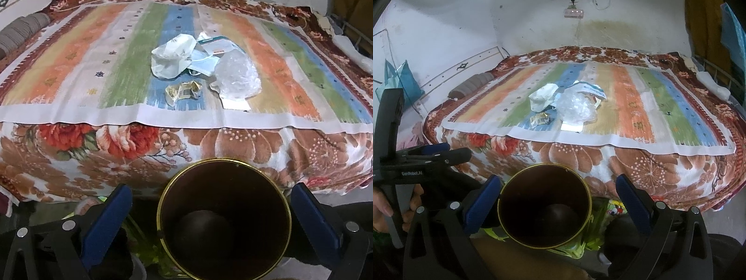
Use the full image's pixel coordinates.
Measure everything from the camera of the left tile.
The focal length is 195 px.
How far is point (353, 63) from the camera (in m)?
0.87
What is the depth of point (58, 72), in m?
0.37
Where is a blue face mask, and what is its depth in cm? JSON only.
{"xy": [204, 63], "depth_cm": 43.5}
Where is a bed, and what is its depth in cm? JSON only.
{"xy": [240, 150], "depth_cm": 37.5}
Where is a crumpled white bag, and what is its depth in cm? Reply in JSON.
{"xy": [174, 57], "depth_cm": 40.8}
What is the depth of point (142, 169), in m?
0.36
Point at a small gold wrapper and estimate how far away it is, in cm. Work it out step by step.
Pixel: (183, 92)
Opposite edges: (165, 97), (200, 89)
Apparent span = √((200 - 165)² + (97 - 89)²) = 36 px
Real span ≈ 7.2 cm
Depth = focal length · real span / apparent span = 195 · 7.2 / 36 = 39.0 cm
